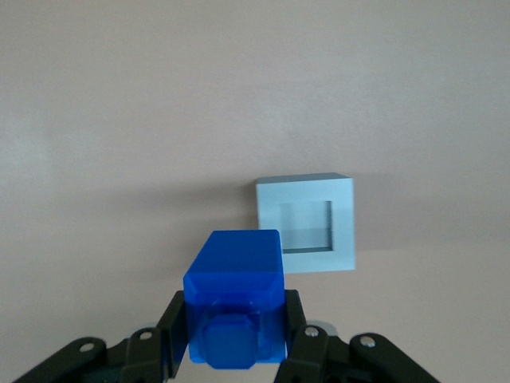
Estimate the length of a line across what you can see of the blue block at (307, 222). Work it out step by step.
Real size ≈ 9.1 cm
Opposite edges: (259, 225), (353, 220)
Size in the image = √((353 − 259)² + (225 − 220)²) = 94 px
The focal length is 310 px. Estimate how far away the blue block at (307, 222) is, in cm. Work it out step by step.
Depth = focal length × real size ÷ size in the image = 310 × 9.1 ÷ 94 = 30.0 cm
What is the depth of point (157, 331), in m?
0.11
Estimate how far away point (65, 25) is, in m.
0.35
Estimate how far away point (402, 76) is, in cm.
34.8
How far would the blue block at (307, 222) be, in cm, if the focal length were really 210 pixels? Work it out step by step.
Depth = focal length × real size ÷ size in the image = 210 × 9.1 ÷ 94 = 20.3 cm
